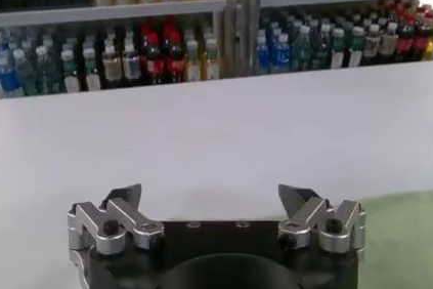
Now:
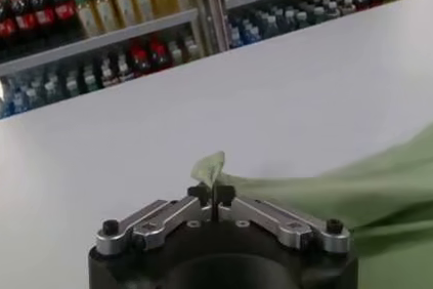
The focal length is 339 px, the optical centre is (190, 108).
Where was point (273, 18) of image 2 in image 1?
[307, 29]
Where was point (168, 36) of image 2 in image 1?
[186, 21]
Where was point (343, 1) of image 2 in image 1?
[386, 26]
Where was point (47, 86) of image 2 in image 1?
[39, 50]
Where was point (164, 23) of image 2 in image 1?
[186, 7]
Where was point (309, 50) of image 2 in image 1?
[388, 103]
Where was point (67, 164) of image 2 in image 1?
[23, 216]
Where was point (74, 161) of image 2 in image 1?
[35, 213]
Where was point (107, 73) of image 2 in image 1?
[110, 50]
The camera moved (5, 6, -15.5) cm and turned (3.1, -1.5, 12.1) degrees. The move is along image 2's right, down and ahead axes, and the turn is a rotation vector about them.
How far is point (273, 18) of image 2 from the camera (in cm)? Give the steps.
Match in image 1: (307, 29)
Lens distortion: small
Without the rotation = (307, 29) rotated by (-3.1, 1.5, -12.1) degrees = (298, 24)
Parallax in x = 298 - 273 = 25 px
Pixels from centre = 298 - 190 = 108 px
Depth = (focal length * move right - pixels from centre * move ahead) / parallax = (339 * 5 - 108 * (-15.5)) / 25 = (1695 - (-1674)) / 25 = 3369 / 25 = 134.8 cm
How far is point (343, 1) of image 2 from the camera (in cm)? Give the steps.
Match in image 1: (386, 26)
Lens distortion: small
Without the rotation = (386, 26) rotated by (-3.1, 1.5, -12.1) degrees = (375, 4)
Parallax in x = 375 - 343 = 32 px
Pixels from centre = 375 - 190 = 185 px
Depth = (focal length * move right - pixels from centre * move ahead) / parallax = (339 * 5 - 185 * (-15.5)) / 32 = (1695 - (-2867.5)) / 32 = 4562.5 / 32 = 142.6 cm
